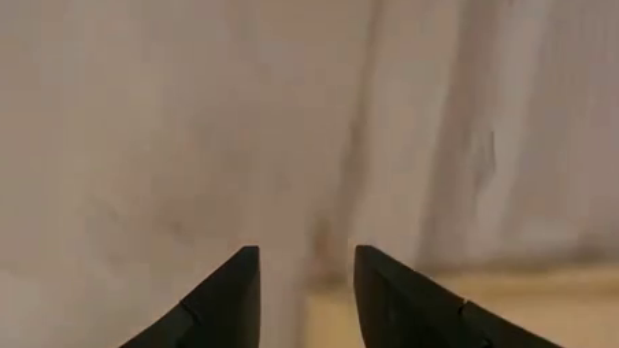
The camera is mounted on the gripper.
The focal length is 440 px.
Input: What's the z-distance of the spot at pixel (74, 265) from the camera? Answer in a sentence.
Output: That's 0.202 metres.
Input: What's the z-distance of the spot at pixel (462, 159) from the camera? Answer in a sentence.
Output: That's 0.240 metres.
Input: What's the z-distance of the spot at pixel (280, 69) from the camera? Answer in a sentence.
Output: That's 0.214 metres.
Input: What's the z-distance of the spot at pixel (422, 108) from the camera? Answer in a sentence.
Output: That's 0.233 metres.
